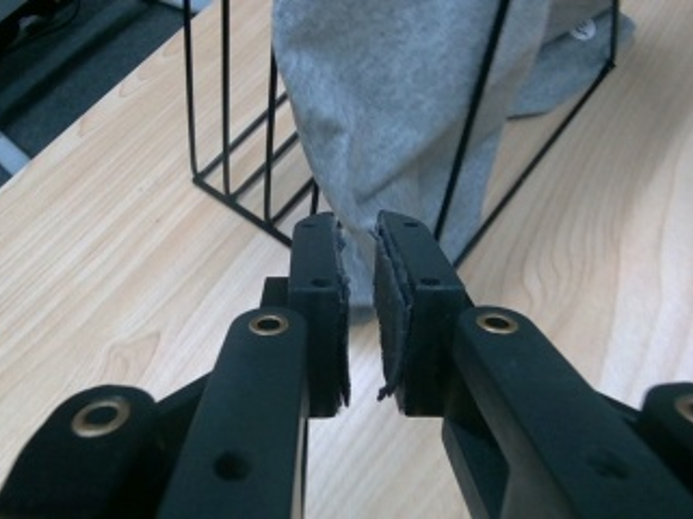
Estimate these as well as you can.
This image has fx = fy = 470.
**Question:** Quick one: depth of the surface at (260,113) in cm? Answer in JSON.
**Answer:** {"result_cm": 30}

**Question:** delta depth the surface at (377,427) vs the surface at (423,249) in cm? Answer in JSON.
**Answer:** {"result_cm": 10}

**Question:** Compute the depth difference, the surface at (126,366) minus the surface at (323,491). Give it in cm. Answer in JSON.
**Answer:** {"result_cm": 4}

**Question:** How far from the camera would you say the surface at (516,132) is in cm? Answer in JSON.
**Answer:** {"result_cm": 26}

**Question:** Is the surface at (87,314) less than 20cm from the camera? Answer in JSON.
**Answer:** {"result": false}

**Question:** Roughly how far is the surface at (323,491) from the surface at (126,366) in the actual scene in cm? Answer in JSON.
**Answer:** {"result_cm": 12}

